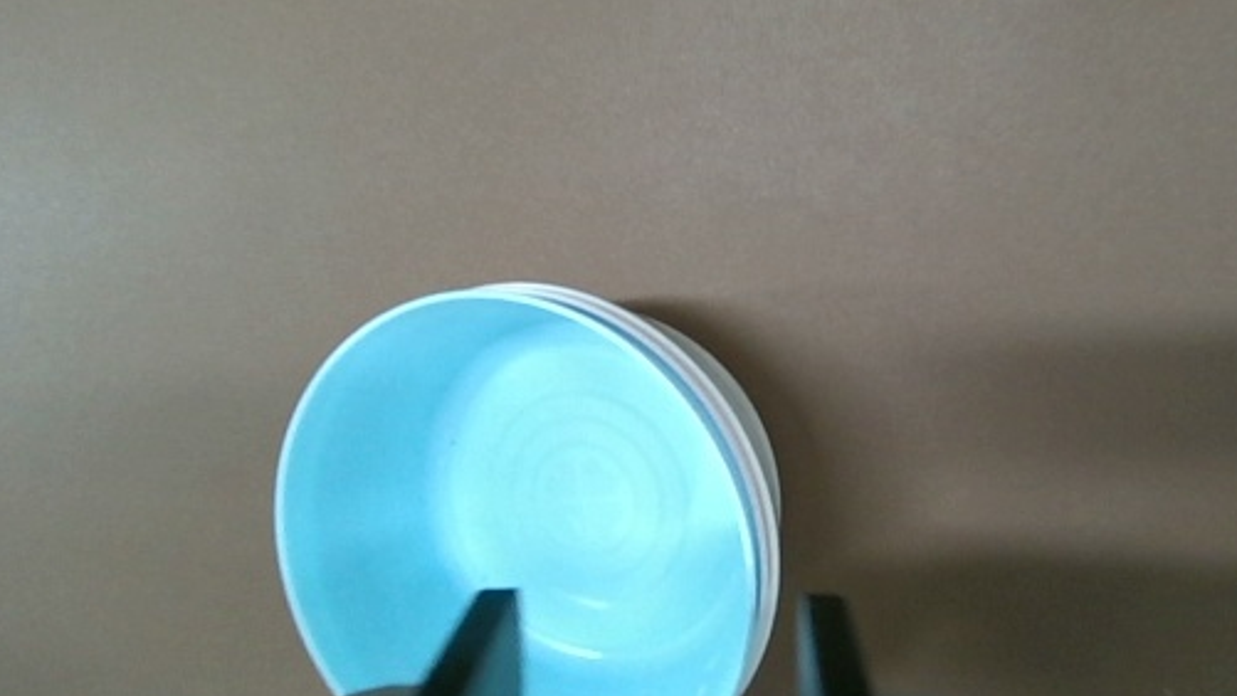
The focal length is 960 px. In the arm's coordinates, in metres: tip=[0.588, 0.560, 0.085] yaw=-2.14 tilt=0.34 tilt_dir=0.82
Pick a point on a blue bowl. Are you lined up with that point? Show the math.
Blue bowl: at (532, 440)
Where the gripper would land: (742, 563)
Offset right in the picture ≈ -0.066 m
Offset up in the picture ≈ 0.018 m
Picture right, in the arm's axes = (cos(yaw), sin(yaw)) = (cos(-2.14), sin(-2.14)) = (-0.539, -0.842)
Picture up, in the arm's axes = (-sin(yaw), cos(yaw)) = (0.842, -0.539)
Move = offset right × picture right + offset up × picture up = -0.066 × (-0.539, -0.842) + 0.018 × (0.842, -0.539) = (0.051, 0.046) m
New position = tip + move = (0.588, 0.560) + (0.051, 0.046) = (0.639, 0.606) m
Distance to move = √(0.051² + 0.046²) = 0.069 m
Lined up (within 0.02 m)? 0.069 ≥ 0.02, so no
